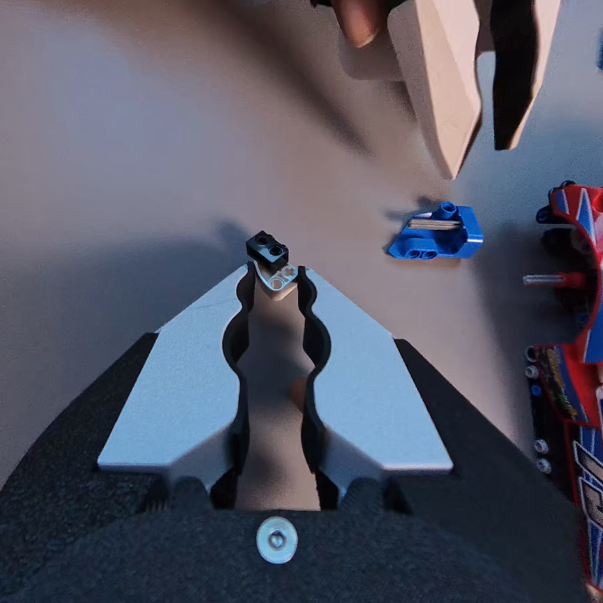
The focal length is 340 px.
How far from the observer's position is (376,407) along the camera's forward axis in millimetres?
76

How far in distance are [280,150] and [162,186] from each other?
0.061 m

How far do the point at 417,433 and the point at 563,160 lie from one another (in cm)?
19.3

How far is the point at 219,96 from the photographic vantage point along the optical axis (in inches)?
6.79

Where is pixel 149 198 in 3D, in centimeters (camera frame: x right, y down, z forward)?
(-7.4, -5.0, 16.0)

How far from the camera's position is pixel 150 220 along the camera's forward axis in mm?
158

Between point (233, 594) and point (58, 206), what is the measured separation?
0.174 metres

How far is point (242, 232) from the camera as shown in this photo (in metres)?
0.163

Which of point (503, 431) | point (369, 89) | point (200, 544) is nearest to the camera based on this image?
point (200, 544)

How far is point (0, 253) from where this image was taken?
5.78 inches

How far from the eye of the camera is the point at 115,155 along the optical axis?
16.1 centimetres

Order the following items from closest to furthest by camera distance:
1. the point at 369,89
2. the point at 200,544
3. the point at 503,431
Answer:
the point at 200,544
the point at 503,431
the point at 369,89

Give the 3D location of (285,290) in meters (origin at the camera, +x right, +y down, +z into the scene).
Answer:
(-0.008, -0.005, 0.144)

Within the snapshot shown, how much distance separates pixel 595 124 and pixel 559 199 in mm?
86

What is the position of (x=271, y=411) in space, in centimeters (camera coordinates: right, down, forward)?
(-1.4, 4.9, 15.1)

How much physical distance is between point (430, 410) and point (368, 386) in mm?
14

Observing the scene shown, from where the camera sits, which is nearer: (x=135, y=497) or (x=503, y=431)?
(x=135, y=497)

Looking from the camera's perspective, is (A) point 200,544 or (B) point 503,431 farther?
(B) point 503,431

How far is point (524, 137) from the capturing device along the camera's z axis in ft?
0.622

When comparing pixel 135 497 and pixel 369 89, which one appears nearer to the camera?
pixel 135 497

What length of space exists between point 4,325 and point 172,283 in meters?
0.075

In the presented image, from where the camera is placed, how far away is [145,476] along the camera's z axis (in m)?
0.060

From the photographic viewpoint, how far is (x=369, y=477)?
2.62 inches
